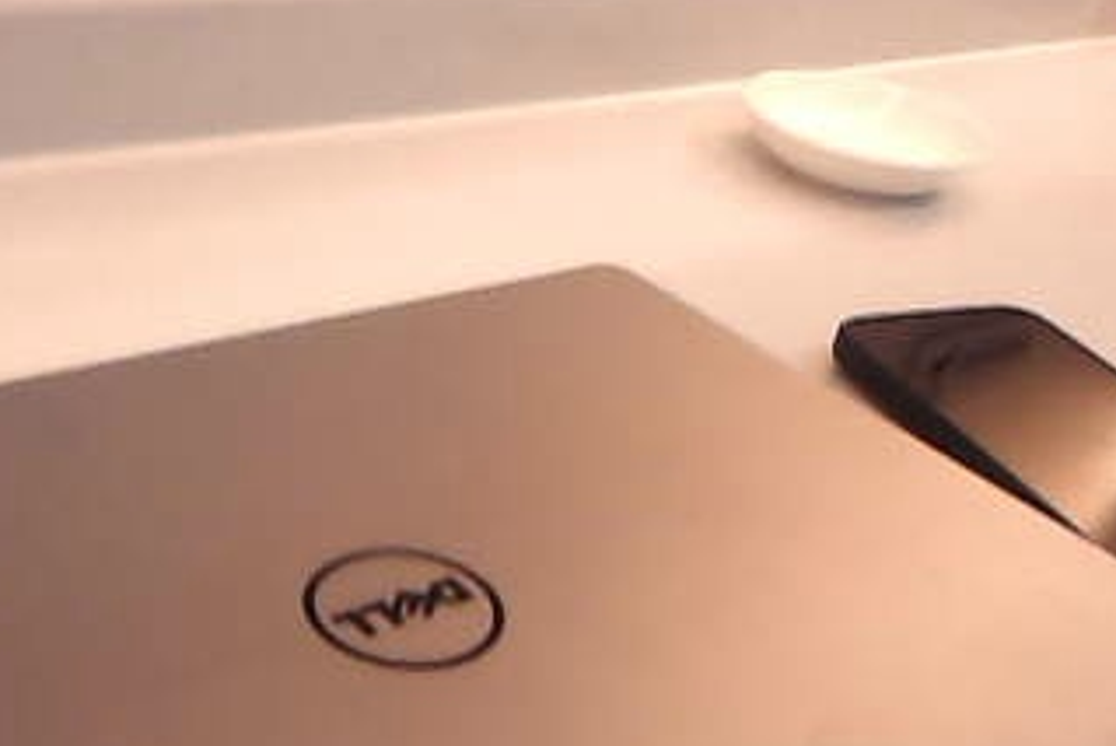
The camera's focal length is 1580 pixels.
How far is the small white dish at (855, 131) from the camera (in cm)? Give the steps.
Real size ≈ 9.3 cm
Edges: (747, 102), (978, 160)
Size in the image = √((978 − 747)² + (160 − 102)²) = 238 px
Depth = focal length × real size / size in the image = 1580 × 9.3 / 238 = 61.7 cm
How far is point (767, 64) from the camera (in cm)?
71.9
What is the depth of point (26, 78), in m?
0.50
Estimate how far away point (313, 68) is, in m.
0.56
